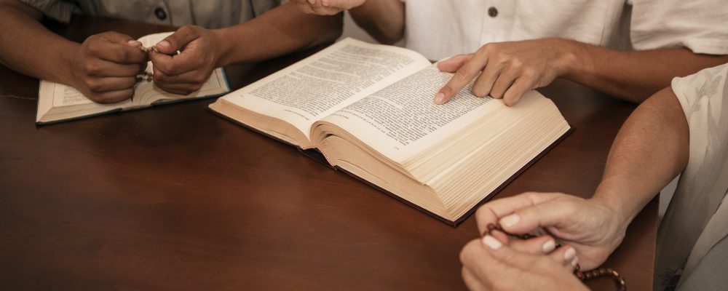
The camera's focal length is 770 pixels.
Measured from the camera, the open book @ (399, 126) is 70.8 centimeters away.
The camera depth at the spot at (266, 153) is 76.8 centimeters.
The camera is separated from the spot at (697, 188) by 74.8 centimeters.
Looking through the camera, the spot at (673, 35) is about 85.7 centimeters away.
